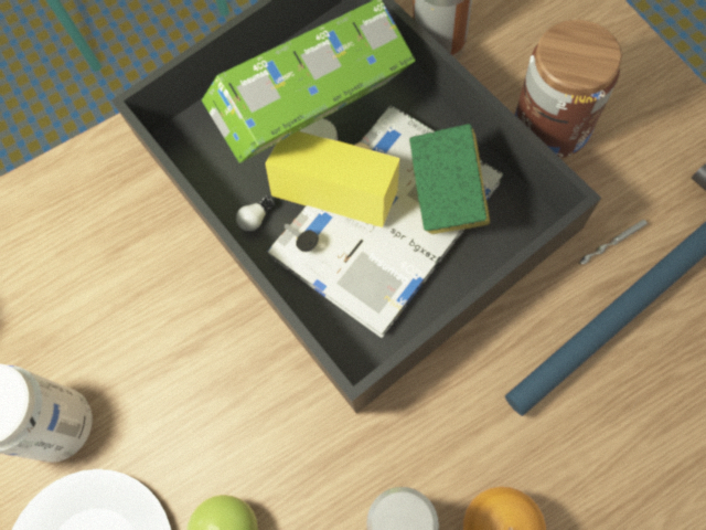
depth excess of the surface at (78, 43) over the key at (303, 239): 1110 mm
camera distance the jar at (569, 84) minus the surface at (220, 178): -134 mm
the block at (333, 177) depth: 688 mm
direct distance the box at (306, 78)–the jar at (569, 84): 241 mm
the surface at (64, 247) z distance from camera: 767 mm
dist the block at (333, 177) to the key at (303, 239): 72 mm
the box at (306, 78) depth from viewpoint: 662 mm
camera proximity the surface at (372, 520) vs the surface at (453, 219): the surface at (372, 520)
